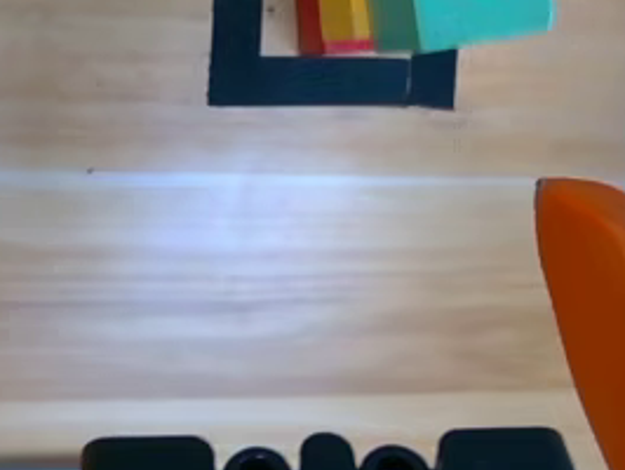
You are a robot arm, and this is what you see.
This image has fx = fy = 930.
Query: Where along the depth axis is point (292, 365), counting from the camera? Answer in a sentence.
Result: I'd say 0.385 metres.
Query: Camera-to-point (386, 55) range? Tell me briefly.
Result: Roughly 0.373 metres from the viewpoint.
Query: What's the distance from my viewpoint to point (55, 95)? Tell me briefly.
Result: Roughly 0.343 metres from the viewpoint.
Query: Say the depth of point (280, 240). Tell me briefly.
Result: Close to 0.375 metres.
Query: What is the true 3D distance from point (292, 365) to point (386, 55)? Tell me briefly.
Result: Around 0.132 metres, point to point.
